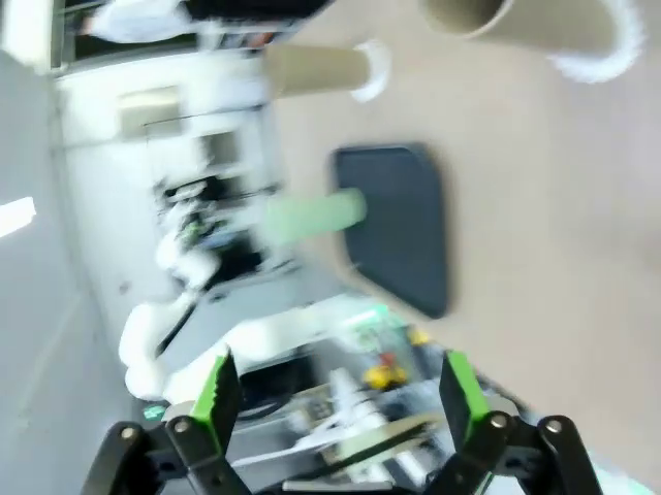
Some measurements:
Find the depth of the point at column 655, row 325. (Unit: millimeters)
226

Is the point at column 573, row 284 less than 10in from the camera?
no

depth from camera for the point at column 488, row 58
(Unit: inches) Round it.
13

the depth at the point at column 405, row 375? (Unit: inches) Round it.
40

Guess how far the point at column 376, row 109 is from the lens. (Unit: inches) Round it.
22

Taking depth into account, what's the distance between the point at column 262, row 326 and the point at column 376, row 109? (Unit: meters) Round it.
0.63

